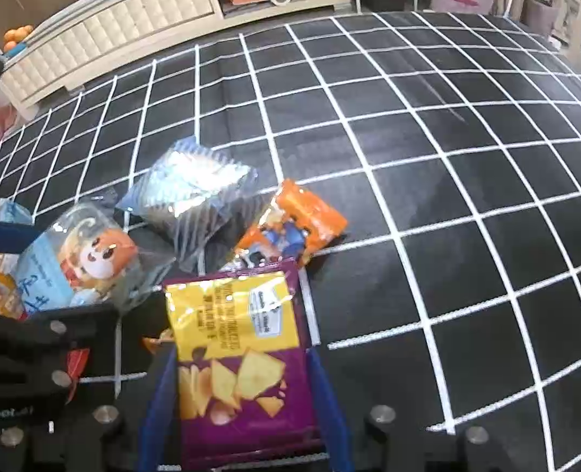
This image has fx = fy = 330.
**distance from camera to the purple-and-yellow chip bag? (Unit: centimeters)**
Its depth is about 11.0 centimeters.

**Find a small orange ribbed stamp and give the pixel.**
I don't see the small orange ribbed stamp anywhere in the frame.

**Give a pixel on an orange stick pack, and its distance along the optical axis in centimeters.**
column 290, row 222, 15.3 centimeters

